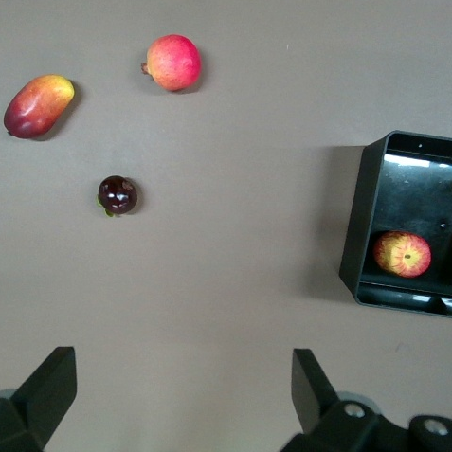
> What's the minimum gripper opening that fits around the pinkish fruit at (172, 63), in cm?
about 7.9 cm
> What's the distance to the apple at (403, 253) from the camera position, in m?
about 0.535 m
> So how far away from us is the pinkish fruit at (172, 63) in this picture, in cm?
about 51.2 cm
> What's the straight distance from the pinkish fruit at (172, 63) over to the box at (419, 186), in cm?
about 42.7 cm
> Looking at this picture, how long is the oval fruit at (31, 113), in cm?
about 11.3 cm
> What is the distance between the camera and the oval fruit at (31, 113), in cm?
about 54.5 cm
